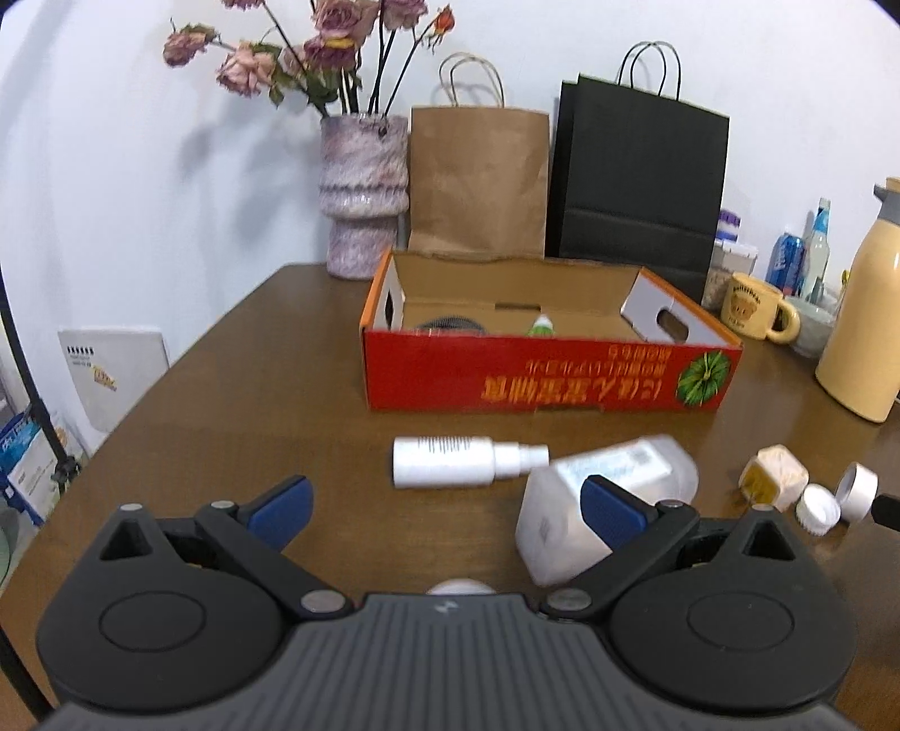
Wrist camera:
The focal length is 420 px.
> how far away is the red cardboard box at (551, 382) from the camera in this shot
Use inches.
It's roughly 12 inches from the lens.
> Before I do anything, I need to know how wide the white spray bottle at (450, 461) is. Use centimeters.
My estimate is 3 centimeters.
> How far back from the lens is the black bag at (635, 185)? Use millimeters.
The black bag at (635, 185) sits about 510 millimeters away.
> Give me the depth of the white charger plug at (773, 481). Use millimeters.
It's about 219 millimeters away.
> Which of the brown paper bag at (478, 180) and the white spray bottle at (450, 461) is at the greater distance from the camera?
The brown paper bag lies farther out.
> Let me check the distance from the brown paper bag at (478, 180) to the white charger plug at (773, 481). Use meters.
My estimate is 0.53 meters.
